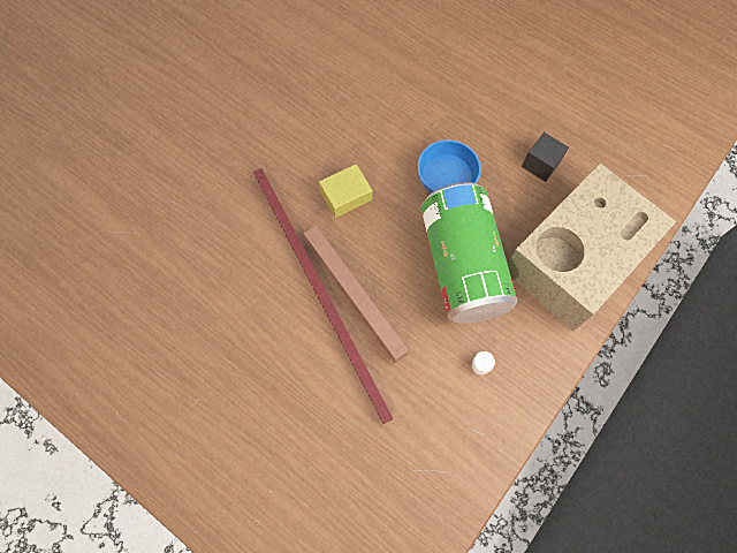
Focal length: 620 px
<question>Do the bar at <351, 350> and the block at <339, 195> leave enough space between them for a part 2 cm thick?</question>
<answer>yes</answer>
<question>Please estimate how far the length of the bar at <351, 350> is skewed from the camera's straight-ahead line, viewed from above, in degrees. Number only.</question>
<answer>29</answer>
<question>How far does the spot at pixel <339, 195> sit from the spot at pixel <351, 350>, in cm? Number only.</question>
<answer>16</answer>
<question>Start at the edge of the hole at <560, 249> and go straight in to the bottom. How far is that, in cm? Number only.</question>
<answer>2</answer>
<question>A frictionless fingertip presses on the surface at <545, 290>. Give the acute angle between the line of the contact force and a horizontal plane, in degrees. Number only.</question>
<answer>0</answer>
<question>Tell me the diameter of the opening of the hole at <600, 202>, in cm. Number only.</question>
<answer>1</answer>
